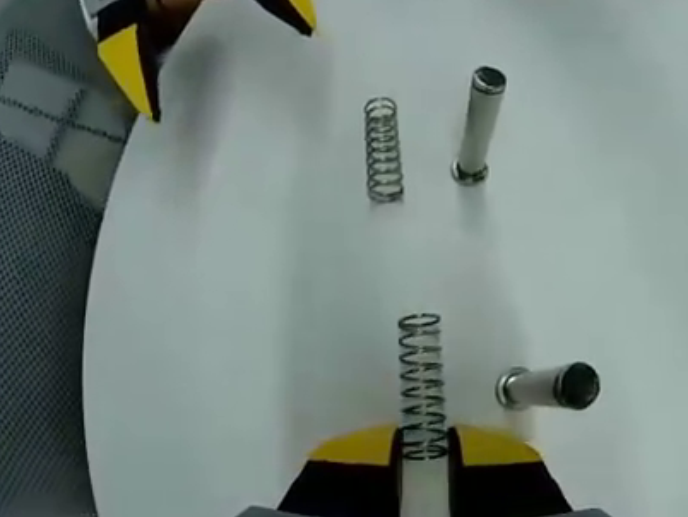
**Question:** the spot at (403,273) or the spot at (421,421) nearer to camera
**Answer:** The spot at (421,421).

**Question:** I wonder if the spot at (134,214) is further away from the camera than the spot at (492,363).
**Answer:** Yes.

**Question:** how far away is the spot at (161,401) from the camera in this shot
**Answer:** Around 13.9 cm.

**Question:** What's the distance to the spot at (596,86) from the camera position?
**Answer:** Around 16.0 cm.

